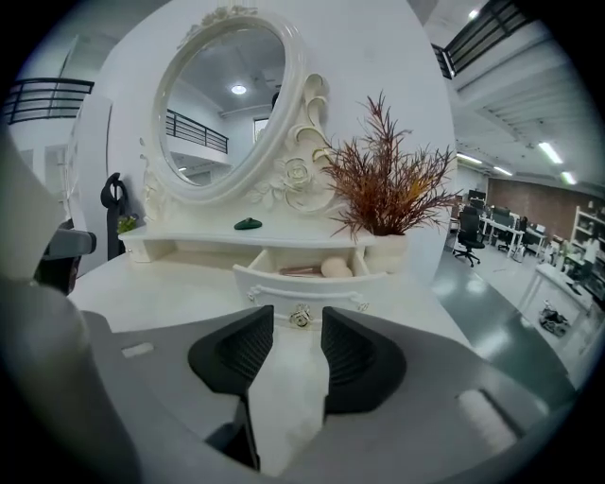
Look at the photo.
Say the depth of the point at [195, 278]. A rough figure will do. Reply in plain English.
Roughly 256 mm from the viewpoint.
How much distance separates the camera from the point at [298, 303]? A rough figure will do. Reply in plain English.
Roughly 146 mm.
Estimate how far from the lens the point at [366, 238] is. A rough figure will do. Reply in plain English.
Looks like 196 mm.
